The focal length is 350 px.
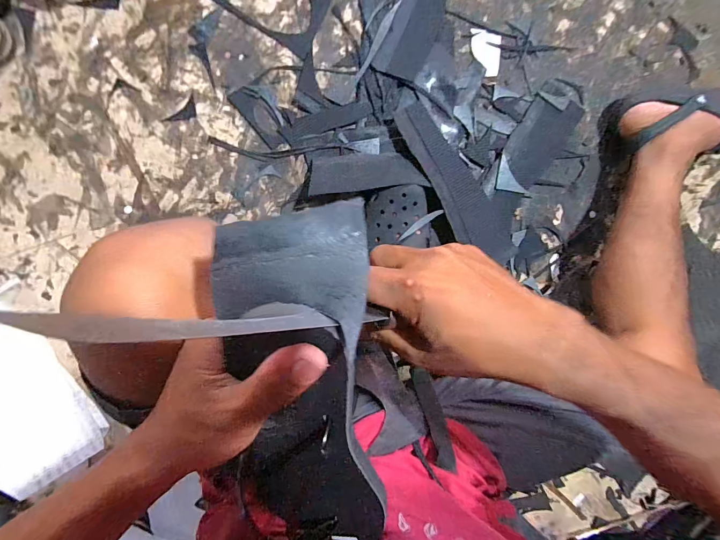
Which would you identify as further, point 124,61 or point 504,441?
point 504,441

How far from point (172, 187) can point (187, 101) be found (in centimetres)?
13.4

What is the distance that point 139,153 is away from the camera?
0.55m

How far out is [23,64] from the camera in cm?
52.4

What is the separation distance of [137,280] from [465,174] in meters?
0.51

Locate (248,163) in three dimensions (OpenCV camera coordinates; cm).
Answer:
(-17.8, -17.0, 56.5)

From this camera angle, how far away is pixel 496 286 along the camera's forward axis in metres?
0.22

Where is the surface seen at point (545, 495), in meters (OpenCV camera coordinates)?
(0.336, 0.407, 0.642)

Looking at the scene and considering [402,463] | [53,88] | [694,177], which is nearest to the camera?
[402,463]

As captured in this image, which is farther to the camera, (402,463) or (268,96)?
(268,96)

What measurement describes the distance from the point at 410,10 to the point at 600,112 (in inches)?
13.94

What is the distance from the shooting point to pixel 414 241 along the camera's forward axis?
1.754 feet

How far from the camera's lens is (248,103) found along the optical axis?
0.56 m

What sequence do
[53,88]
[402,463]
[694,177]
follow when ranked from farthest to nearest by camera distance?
[694,177], [53,88], [402,463]

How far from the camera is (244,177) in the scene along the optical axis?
0.56m

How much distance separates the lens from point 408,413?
1.461 ft

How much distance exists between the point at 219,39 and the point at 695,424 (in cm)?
69.9

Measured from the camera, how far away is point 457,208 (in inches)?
22.50

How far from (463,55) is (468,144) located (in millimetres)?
141

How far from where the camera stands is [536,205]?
1.989 feet

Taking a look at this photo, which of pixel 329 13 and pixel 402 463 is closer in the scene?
pixel 402 463

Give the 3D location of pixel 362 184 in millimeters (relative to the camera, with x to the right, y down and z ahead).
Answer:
(5, -135, 562)

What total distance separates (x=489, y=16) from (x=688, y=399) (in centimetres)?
60.6
